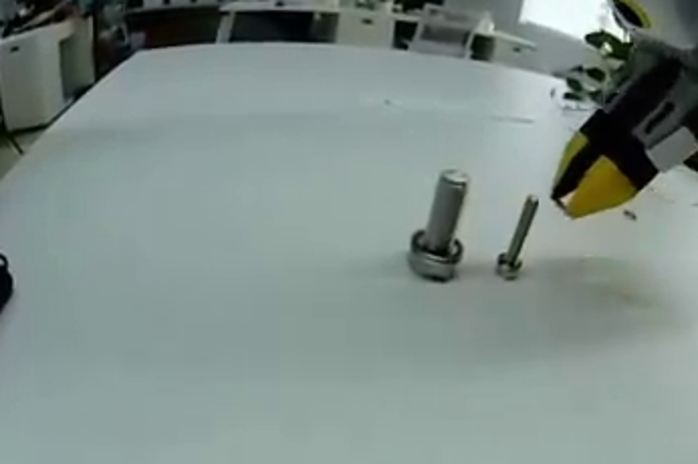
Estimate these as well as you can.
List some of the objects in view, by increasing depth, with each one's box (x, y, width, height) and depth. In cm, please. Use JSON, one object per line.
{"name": "large silver metal bolt", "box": [410, 169, 58, 111], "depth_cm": 27.2}
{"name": "large silver metal bolt", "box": [496, 196, 43, 84], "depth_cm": 28.6}
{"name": "green potted plant", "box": [565, 30, 66, 75], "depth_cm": 76.1}

